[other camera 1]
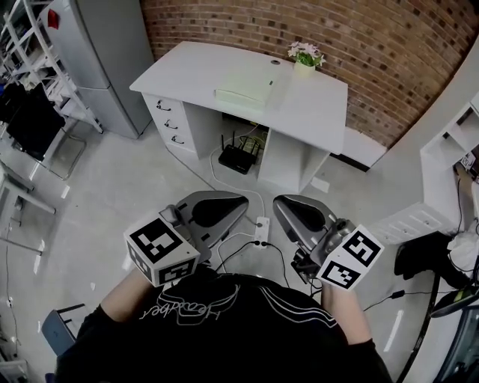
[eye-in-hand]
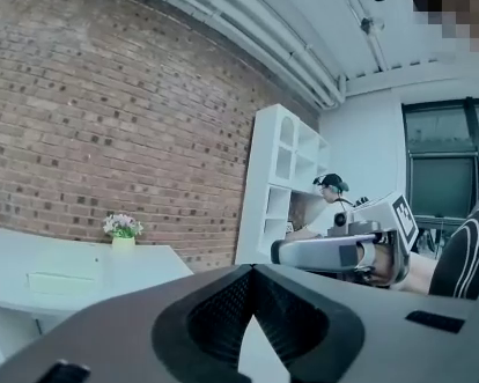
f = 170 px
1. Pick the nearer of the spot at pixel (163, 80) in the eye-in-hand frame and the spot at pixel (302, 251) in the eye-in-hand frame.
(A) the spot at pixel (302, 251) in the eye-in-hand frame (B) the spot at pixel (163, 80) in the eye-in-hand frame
A
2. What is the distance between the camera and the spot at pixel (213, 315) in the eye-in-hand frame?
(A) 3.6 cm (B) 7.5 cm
B
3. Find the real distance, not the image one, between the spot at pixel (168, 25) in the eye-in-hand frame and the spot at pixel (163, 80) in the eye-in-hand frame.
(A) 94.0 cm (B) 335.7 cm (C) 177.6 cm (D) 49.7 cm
D
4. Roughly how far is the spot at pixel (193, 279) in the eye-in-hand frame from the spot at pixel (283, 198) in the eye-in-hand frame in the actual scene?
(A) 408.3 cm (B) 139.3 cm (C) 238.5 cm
B
